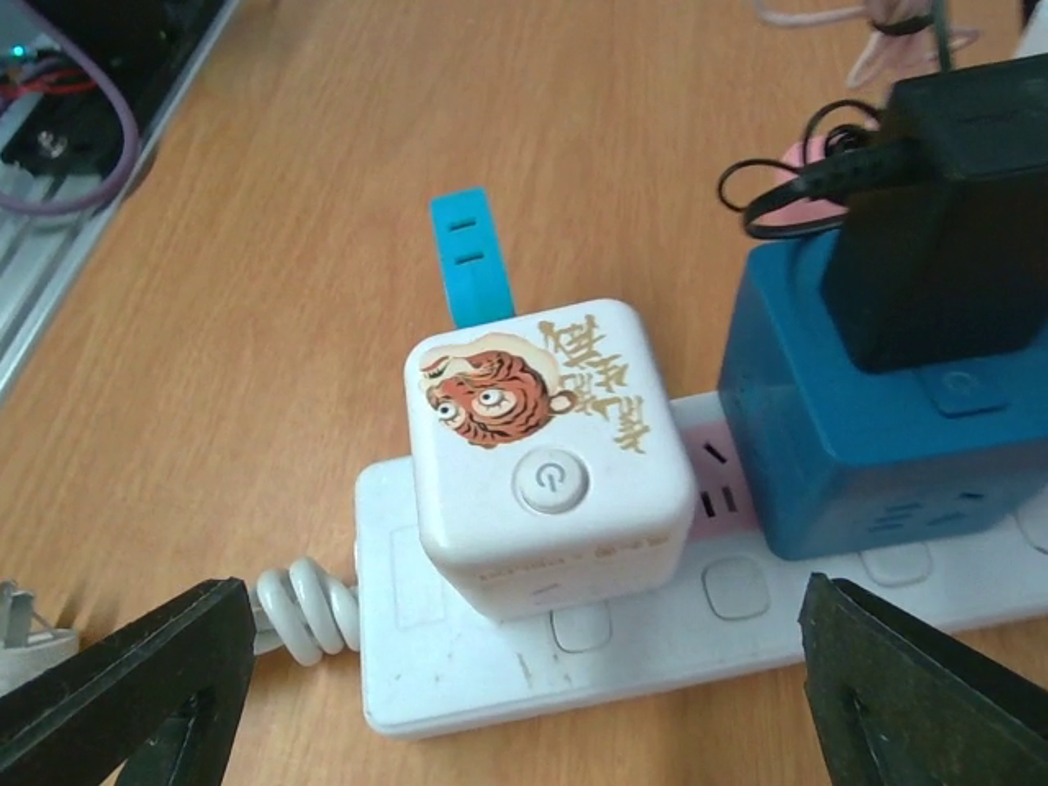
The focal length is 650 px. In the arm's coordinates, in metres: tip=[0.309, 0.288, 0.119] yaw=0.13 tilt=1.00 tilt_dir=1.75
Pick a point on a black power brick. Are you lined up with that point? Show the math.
Black power brick: pixel (958, 228)
Going straight down, the gripper lands at: (550, 685)
Offset right in the image ~ 0.068 m
Offset up in the image ~ 0.051 m
Image right, in the arm's axes = (cos(yaw), sin(yaw)) = (cos(0.13), sin(0.13)) = (0.992, 0.130)
Image up, in the arm's axes = (-sin(yaw), cos(yaw)) = (-0.130, 0.992)
Move = offset right * image right + offset up * image up = 0.068 * (0.992, 0.130) + 0.051 * (-0.130, 0.992) = (0.061, 0.059) m
Goal = tip + move = (0.309, 0.288) + (0.061, 0.059) = (0.370, 0.347) m
Length of the move = sqrt(0.061**2 + 0.059**2) = 0.085 m
Lined up (within 0.02 m)? 0.085 >= 0.02, so no
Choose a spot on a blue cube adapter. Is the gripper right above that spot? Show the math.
Blue cube adapter: pixel (852, 442)
Going straight down, the gripper lands at: (550, 685)
Offset right in the image ~ 0.061 m
Offset up in the image ~ 0.034 m
Image right, in the arm's axes = (cos(yaw), sin(yaw)) = (cos(0.13), sin(0.13)) = (0.992, 0.130)
Image up, in the arm's axes = (-sin(yaw), cos(yaw)) = (-0.130, 0.992)
Move = offset right * image right + offset up * image up = 0.061 * (0.992, 0.130) + 0.034 * (-0.130, 0.992) = (0.056, 0.042) m
Goal = tip + move = (0.309, 0.288) + (0.056, 0.042) = (0.365, 0.330) m
Length of the move = sqrt(0.056**2 + 0.042**2) = 0.070 m
Lined up (within 0.02 m)? 0.070 >= 0.02, so no
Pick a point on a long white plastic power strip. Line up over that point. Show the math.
Long white plastic power strip: pixel (655, 647)
Going straight down, the gripper lands at: (550, 685)
Offset right in the image ~ 0.027 m
Offset up in the image ~ 0.009 m
Image right, in the arm's axes = (cos(yaw), sin(yaw)) = (cos(0.13), sin(0.13)) = (0.992, 0.130)
Image up, in the arm's axes = (-sin(yaw), cos(yaw)) = (-0.130, 0.992)
Move = offset right * image right + offset up * image up = 0.027 * (0.992, 0.130) + 0.009 * (-0.130, 0.992) = (0.026, 0.012) m
Goal = tip + move = (0.309, 0.288) + (0.026, 0.012) = (0.335, 0.300) m
Length of the move = sqrt(0.026**2 + 0.012**2) = 0.029 m
Lined up before moving (within 0.02 m)? 0.029 >= 0.02, so no
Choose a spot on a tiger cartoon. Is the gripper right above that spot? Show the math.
Tiger cartoon: pixel (493, 398)
Going straight down, the gripper lands at: (550, 685)
Offset right in the image ~ -0.009 m
Offset up in the image ~ 0.050 m
Image right, in the arm's axes = (cos(yaw), sin(yaw)) = (cos(0.13), sin(0.13)) = (0.992, 0.130)
Image up, in the arm's axes = (-sin(yaw), cos(yaw)) = (-0.130, 0.992)
Move = offset right * image right + offset up * image up = -0.009 * (0.992, 0.130) + 0.050 * (-0.130, 0.992) = (-0.015, 0.048) m
Goal = tip + move = (0.309, 0.288) + (-0.015, 0.048) = (0.294, 0.336) m
Length of the move = sqrt((-0.015)**2 + 0.048**2) = 0.050 m
Lined up (within 0.02 m)? 0.050 >= 0.02, so no
